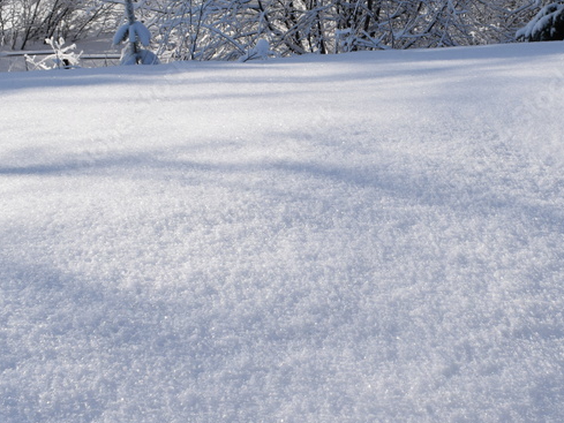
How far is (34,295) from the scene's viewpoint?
64.9 inches

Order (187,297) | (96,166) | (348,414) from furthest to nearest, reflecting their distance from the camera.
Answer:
1. (96,166)
2. (187,297)
3. (348,414)

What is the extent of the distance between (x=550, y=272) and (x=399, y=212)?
1.46 feet

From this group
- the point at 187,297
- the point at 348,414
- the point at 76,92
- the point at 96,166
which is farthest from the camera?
the point at 76,92

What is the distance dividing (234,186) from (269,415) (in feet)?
3.03

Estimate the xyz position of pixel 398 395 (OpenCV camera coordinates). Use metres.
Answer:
(0.22, 0.35, 1.33)

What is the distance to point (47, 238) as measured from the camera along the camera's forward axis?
6.18 ft

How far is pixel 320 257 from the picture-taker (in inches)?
68.0

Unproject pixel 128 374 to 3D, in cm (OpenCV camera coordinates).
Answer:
(-28, 31, 141)

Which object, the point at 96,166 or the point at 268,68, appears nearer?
the point at 96,166

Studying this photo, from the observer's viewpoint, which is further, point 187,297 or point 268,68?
point 268,68

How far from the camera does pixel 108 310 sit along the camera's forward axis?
1.59 meters

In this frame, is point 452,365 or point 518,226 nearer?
point 452,365

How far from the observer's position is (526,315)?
1.51 meters

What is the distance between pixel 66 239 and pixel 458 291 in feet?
3.25

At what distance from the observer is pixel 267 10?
747cm

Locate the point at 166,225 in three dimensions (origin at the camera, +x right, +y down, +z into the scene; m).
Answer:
(-0.30, 0.03, 1.91)

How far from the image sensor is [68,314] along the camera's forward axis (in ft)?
5.18

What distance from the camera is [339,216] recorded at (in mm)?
1894

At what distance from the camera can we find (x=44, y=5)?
2068 cm

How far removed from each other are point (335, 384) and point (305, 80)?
2.31 meters

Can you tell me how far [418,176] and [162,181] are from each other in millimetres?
767

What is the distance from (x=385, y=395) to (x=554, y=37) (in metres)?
6.65
